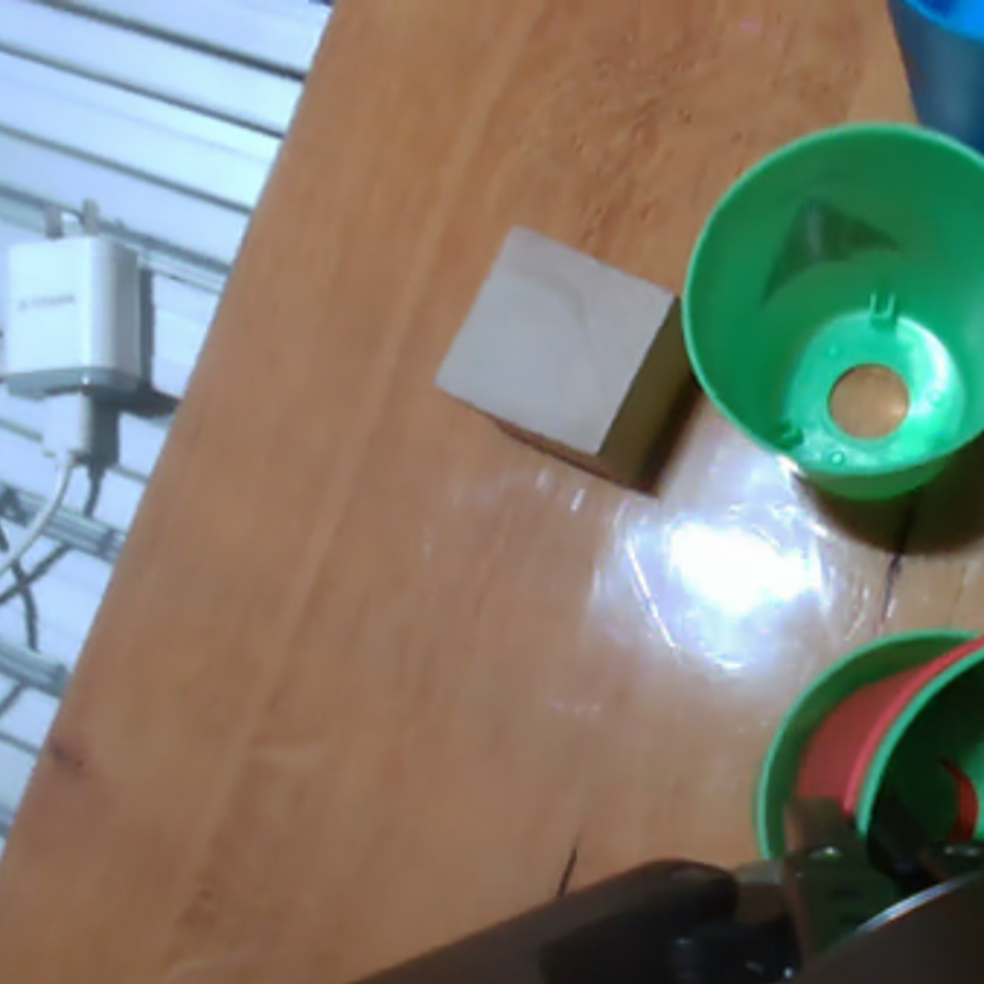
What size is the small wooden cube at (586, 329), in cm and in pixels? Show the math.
True span ≈ 4.8 cm
Edge pixels: (535, 441), (615, 270)
Apparent span = sqrt((615 - 535)^2 + (441 - 270)^2) = 189 px
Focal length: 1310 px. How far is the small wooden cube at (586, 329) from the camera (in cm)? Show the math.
Depth = focal length * true span / apparent span = 1310 * 4.8 / 189 = 33.3 cm
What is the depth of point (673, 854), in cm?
36.2
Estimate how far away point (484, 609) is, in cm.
38.2
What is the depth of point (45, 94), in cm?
43.8
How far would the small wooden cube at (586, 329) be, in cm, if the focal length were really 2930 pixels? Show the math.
Depth = focal length * true span / apparent span = 2930 * 4.8 / 189 = 74.4 cm
